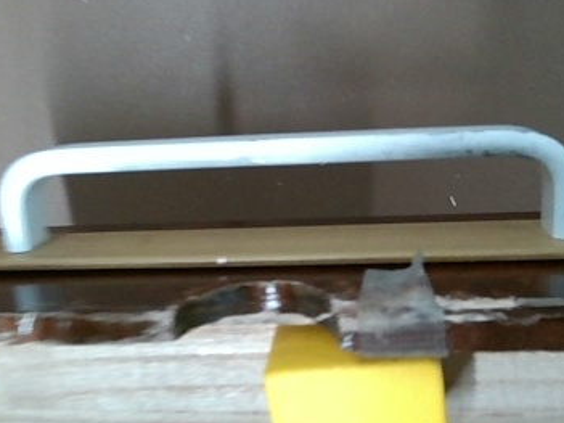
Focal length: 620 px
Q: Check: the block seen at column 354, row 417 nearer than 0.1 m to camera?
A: No
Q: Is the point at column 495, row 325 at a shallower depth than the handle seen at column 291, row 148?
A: Yes
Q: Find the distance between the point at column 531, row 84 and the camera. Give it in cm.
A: 30.3 cm
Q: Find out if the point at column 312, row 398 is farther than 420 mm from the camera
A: No
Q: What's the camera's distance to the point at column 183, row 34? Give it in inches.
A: 12.5 in
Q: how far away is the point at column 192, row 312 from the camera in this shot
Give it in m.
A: 0.162 m
